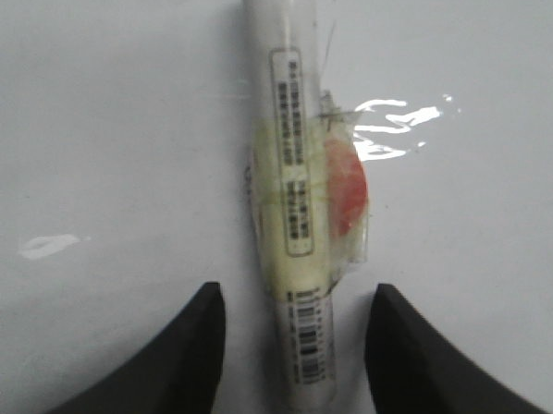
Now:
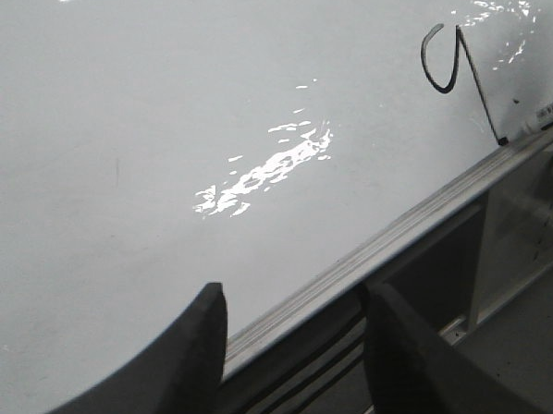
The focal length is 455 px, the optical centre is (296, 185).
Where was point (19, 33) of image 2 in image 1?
out of view
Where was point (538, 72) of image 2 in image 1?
out of view
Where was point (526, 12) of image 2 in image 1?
out of view
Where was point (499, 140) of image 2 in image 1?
out of view
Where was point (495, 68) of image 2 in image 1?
out of view
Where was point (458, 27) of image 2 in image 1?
out of view
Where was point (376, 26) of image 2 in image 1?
out of view
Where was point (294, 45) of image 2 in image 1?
out of view
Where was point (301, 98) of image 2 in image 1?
out of view
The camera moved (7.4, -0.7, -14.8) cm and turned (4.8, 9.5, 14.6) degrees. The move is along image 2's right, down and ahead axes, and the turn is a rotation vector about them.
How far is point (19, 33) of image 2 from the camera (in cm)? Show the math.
Match in image 1: out of view, so can't triangulate
Depth ≈ 25.1 cm
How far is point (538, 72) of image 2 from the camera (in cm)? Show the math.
Match in image 1: out of view, so can't triangulate
Depth ≈ 34.9 cm
